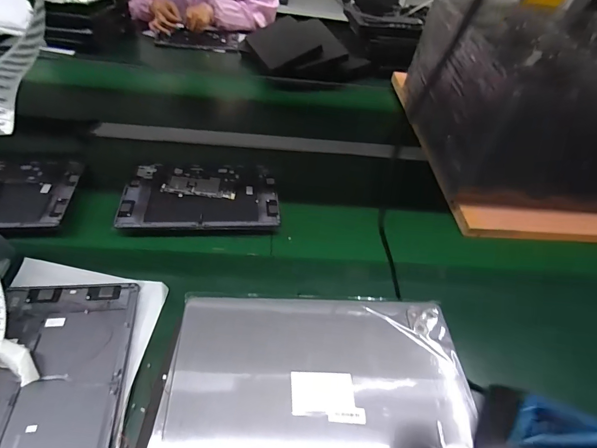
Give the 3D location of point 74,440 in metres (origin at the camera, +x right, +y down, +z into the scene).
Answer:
(-0.225, 0.217, 0.319)

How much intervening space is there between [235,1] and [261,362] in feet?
3.649

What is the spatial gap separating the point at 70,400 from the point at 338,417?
11.43 inches

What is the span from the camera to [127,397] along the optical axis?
13.82 inches

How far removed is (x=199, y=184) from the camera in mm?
573

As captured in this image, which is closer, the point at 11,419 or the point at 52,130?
the point at 11,419

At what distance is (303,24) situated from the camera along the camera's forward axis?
97.7 centimetres

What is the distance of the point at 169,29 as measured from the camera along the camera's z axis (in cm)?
105.2

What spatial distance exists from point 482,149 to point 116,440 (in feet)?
2.151

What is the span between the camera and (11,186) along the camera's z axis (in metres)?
0.523

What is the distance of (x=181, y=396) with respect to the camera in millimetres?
455

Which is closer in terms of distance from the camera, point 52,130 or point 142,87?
point 52,130

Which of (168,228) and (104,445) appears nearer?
(104,445)

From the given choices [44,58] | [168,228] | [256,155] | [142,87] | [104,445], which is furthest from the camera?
[142,87]

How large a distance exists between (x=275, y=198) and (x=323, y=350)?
0.263 m

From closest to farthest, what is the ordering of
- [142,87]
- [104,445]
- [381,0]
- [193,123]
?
[104,445], [142,87], [193,123], [381,0]

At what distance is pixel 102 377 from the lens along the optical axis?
35.9cm

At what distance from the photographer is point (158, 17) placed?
1.031 metres

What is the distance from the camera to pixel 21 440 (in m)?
0.313

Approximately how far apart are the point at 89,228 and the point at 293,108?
78.2cm

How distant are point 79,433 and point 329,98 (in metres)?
1.017

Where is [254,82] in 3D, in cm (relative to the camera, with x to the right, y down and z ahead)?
(-14.4, -45.4, 107.6)

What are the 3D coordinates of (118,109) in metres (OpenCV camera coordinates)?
(-0.555, -0.353, 1.018)
